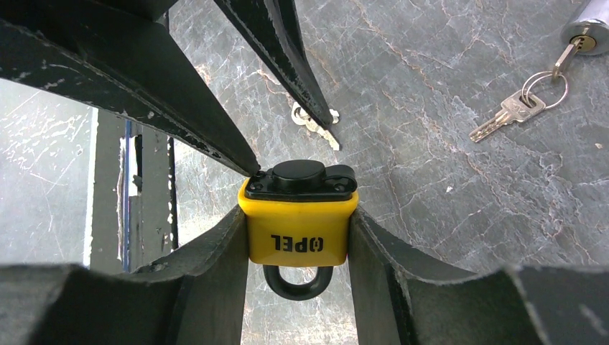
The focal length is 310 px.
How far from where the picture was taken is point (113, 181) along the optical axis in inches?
13.10

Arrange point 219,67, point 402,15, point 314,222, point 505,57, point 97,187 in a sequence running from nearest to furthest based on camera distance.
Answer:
point 314,222, point 505,57, point 402,15, point 219,67, point 97,187

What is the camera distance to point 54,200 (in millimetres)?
374

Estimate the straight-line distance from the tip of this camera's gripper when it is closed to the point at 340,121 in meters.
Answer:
0.10

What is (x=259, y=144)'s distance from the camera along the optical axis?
0.26 meters

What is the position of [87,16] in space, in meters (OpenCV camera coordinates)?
(-0.063, -0.046, 0.091)

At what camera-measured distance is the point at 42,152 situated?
417mm

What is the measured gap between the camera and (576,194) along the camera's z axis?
0.16 m

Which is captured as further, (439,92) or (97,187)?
(97,187)

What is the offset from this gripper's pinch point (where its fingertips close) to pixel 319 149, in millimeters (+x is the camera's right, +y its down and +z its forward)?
(14, -35, 85)

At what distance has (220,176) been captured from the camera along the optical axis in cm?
27.1

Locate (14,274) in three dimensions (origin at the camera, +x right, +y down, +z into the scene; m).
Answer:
(-0.031, 0.011, 0.034)

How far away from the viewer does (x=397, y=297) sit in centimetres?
6.6

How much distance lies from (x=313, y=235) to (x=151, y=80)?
0.270 ft

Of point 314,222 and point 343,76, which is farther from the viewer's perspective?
point 343,76

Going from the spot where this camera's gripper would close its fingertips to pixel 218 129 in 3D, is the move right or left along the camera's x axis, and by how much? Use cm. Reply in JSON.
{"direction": "left", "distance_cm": 3.2}

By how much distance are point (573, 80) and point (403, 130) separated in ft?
0.31

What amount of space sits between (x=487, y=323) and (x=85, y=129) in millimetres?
458

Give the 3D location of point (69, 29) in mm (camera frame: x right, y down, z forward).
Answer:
(-61, -38, 81)

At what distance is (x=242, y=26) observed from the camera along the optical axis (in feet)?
0.30

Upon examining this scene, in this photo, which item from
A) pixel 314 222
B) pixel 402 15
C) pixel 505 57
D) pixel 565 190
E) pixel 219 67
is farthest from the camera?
pixel 219 67

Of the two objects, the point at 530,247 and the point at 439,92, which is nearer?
the point at 530,247

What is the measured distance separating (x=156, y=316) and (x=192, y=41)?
34.4 cm

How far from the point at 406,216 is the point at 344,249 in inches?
3.11

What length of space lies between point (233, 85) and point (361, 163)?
0.494 feet

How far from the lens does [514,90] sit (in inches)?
7.31

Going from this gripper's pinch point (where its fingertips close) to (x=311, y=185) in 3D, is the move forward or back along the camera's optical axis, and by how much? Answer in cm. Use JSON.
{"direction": "back", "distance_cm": 2.4}
